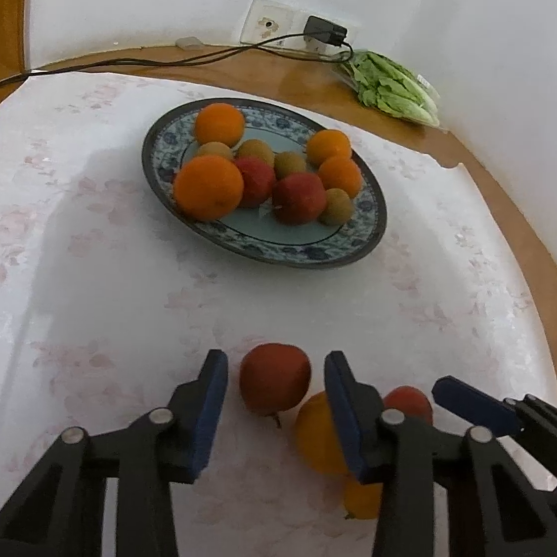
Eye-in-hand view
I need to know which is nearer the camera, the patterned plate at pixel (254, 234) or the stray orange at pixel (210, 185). That would be the stray orange.
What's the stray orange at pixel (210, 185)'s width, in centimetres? Just about 3.5 centimetres.
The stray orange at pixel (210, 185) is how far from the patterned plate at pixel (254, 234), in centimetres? I get 4.4 centimetres.
